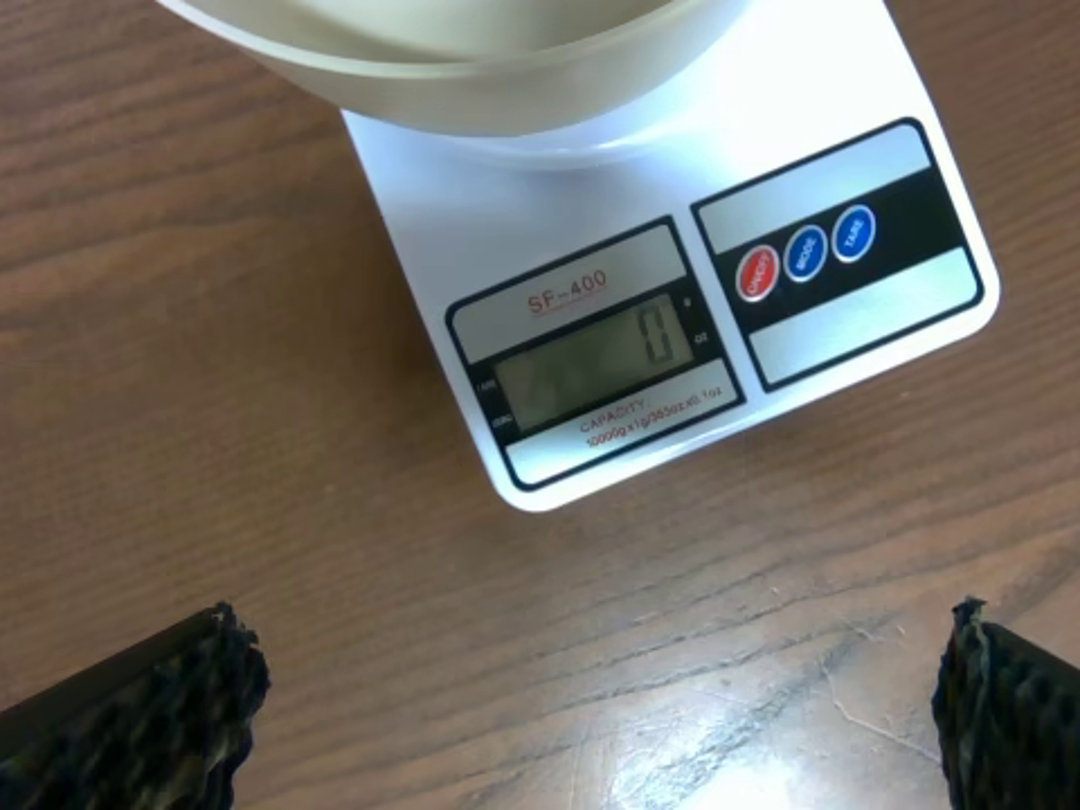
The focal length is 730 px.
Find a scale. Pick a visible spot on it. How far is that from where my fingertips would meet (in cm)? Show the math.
Where the fingertips would meet: at (597, 664), depth ≈ 9.5 cm
Scale: at (696, 257), depth ≈ 19.8 cm
Ahead = object depth - fingertip depth = 19.8 - 9.5 = 10.3 cm
Right of the fingertips ≈ 2.6 cm
Down from the fingertips ≈ -7.4 cm
Total distance = √(ahead² + right² + down²) = √(10.3² + 2.6² + (-7.4)²) = 12.9 cm
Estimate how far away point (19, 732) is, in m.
0.063
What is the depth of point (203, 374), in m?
0.221
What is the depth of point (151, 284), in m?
0.223
